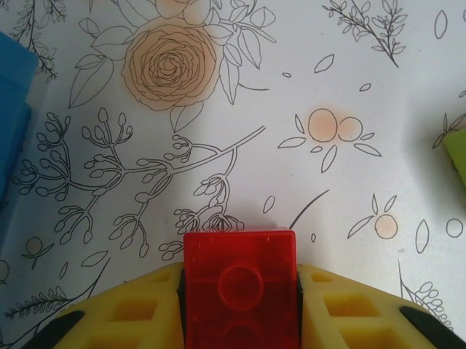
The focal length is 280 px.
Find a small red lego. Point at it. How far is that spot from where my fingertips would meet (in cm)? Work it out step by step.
Where the fingertips would meet: at (240, 278), depth ~ 9.4 cm
Small red lego: at (240, 258), depth ~ 8.1 cm
Ahead = object depth - fingertip depth = 8.1 - 9.4 = -1.3 cm
Right of the fingertips ~ 0.0 cm
Down from the fingertips ~ -1.1 cm
Straight-line distance = sqrt(ahead**2 + right**2 + down**2) = sqrt((-1.3)**2 + 0.0**2 + (-1.1)**2) = 1.7 cm
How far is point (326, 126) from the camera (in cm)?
10.5
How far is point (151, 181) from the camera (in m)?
0.11
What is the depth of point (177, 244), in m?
0.10
